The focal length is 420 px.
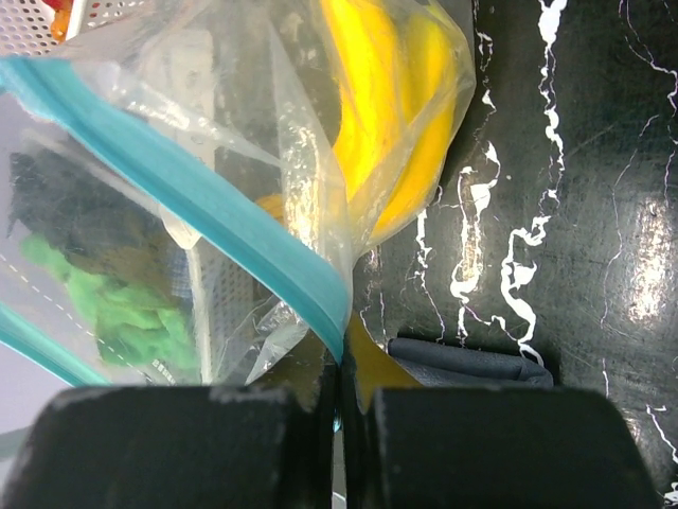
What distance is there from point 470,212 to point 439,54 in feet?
0.517

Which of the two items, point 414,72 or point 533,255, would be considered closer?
point 414,72

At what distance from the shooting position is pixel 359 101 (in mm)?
134

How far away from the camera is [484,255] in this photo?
0.300 metres

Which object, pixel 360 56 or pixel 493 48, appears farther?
pixel 493 48

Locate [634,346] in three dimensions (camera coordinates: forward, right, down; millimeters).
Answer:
(260, 185, 55)

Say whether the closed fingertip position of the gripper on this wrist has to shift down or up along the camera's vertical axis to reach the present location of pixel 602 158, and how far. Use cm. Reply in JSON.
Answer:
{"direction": "up", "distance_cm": 7.7}

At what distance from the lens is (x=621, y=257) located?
9.70 inches

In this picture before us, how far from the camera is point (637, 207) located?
0.232m

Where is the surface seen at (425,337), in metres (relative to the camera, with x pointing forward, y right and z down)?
(0.363, 0.072, 0.069)

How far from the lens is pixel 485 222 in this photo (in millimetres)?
290

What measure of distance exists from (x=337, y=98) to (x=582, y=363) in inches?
10.13

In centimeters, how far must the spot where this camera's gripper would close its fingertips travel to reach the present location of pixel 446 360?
21.6

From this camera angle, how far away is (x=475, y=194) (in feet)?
0.944

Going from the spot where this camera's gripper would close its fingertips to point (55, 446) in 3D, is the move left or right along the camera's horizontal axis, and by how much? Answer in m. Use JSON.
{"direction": "left", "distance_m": 0.020}

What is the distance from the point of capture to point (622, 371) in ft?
0.888

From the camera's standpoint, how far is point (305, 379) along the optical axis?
0.270 ft

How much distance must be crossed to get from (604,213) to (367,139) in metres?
0.183

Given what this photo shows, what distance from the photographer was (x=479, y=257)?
0.304 metres

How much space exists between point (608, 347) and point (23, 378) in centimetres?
87.2

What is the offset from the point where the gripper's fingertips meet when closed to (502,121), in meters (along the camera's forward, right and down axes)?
(0.110, 0.102, -0.106)

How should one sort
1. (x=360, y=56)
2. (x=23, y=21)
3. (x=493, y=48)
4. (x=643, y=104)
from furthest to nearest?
(x=23, y=21) > (x=493, y=48) > (x=643, y=104) > (x=360, y=56)

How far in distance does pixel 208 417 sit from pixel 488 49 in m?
0.275

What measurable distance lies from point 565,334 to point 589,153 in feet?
0.405

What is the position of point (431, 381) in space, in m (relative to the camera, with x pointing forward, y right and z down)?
(0.328, 0.070, 0.097)

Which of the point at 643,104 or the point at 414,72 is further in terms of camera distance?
the point at 643,104

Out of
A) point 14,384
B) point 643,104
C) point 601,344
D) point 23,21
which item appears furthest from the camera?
point 14,384
